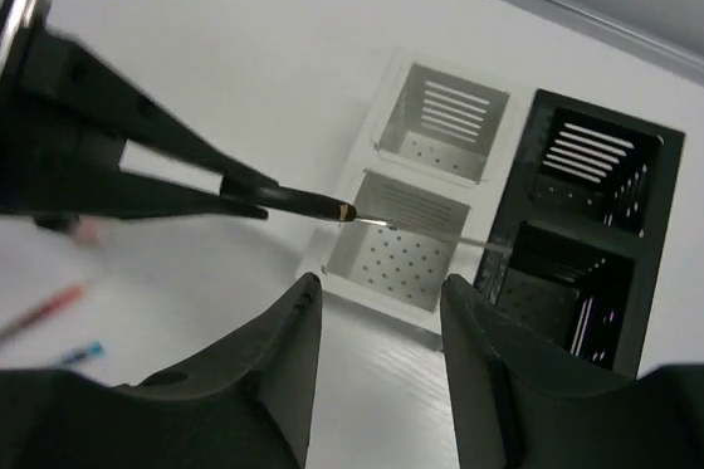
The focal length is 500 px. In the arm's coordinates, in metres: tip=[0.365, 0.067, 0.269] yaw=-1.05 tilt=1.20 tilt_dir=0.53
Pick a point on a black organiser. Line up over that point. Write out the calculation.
Black organiser: at (588, 191)
Going straight down, the gripper lands at: (385, 358)
Offset right in the picture ≈ 0.169 m
Offset up in the picture ≈ 0.128 m
Picture right, in the arm's axes = (cos(yaw), sin(yaw)) = (cos(-1.05), sin(-1.05)) = (0.498, -0.867)
Picture up, in the arm's axes = (-sin(yaw), cos(yaw)) = (0.867, 0.498)
Move = offset right · picture right + offset up · picture up = 0.169 · (0.498, -0.867) + 0.128 · (0.867, 0.498) = (0.195, -0.083) m
Goal = tip + move = (0.365, 0.067) + (0.195, -0.083) = (0.560, -0.016) m
Length of the move = √(0.195² + (-0.083)²) = 0.212 m
Lined up already (within 0.02 m)? 0.212 ≥ 0.02, so no
